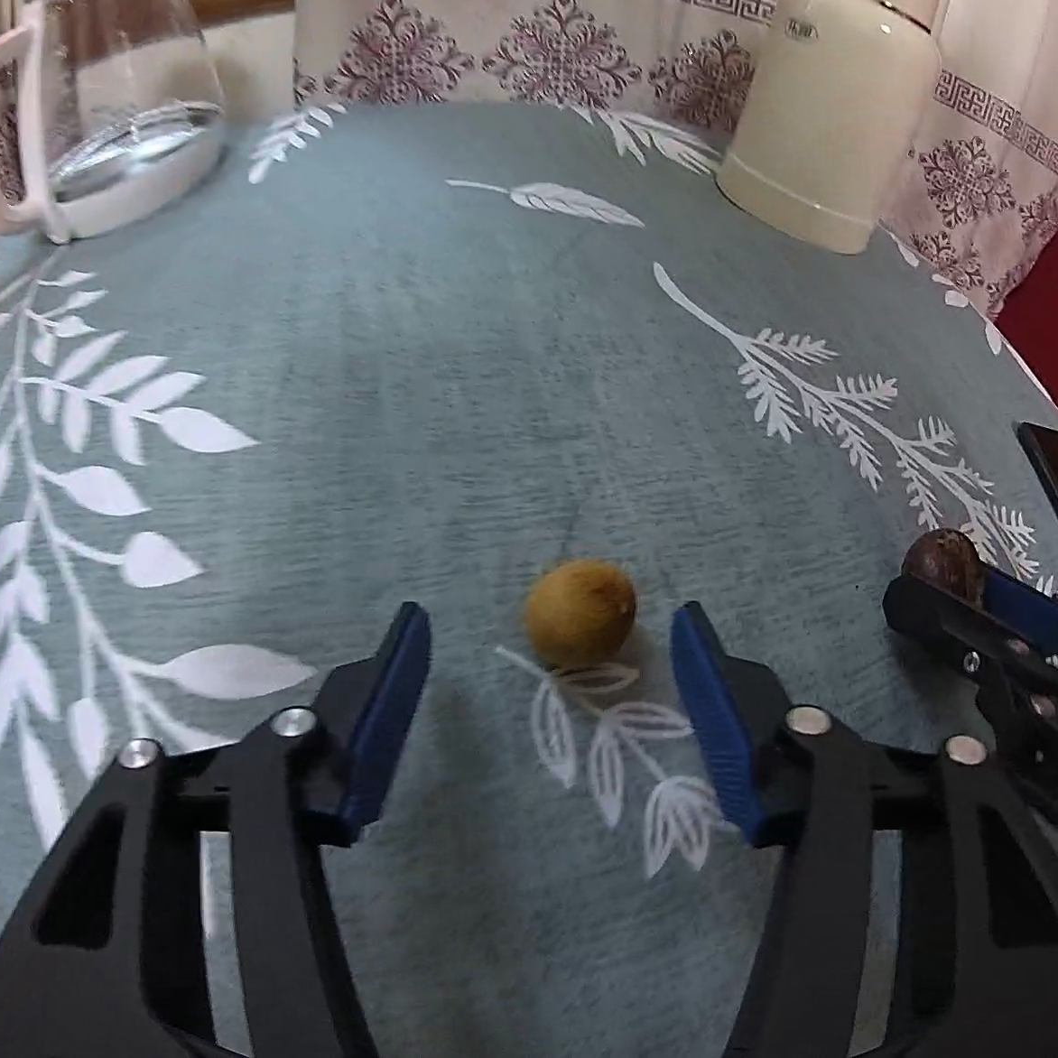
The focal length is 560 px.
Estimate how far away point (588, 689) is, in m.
0.13
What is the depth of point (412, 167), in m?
0.29
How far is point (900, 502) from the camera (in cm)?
18.4
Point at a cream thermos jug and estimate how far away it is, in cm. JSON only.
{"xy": [846, 73], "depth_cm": 23.3}
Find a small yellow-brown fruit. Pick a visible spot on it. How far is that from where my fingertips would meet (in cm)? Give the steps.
Where the fingertips would meet: at (545, 620), depth ≈ 13.1 cm
Small yellow-brown fruit: at (580, 611), depth ≈ 12.3 cm
Ahead = object depth - fingertip depth = 12.3 - 13.1 = -0.8 cm
Right of the fingertips ≈ 0.8 cm
Down from the fingertips ≈ -0.4 cm
Distance = √(ahead² + right² + down²) = √((-0.8)² + 0.8² + (-0.4)²) = 1.2 cm
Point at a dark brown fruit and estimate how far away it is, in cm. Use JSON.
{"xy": [941, 559], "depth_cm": 13.5}
